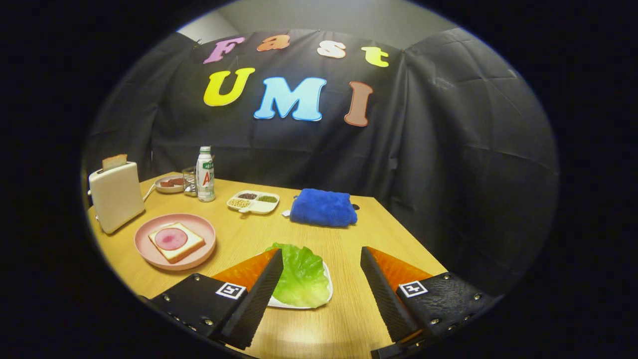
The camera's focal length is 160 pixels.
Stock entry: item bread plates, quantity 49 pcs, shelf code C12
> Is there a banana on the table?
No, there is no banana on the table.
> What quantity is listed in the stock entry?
49 pcs
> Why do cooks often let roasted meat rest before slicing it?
Resting helps the meat keep more of its juices when it is cut.
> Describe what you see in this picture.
A two-fingered gripper reaches over a wooden table holding several food items, a white appliance, a bottle and a blue cloth, with colorful letters on a black curtain behind.
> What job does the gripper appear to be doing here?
It seems to be making a sandwich, perhaps about to pick up some lettuce.
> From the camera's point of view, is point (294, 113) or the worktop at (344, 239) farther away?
point (294, 113)
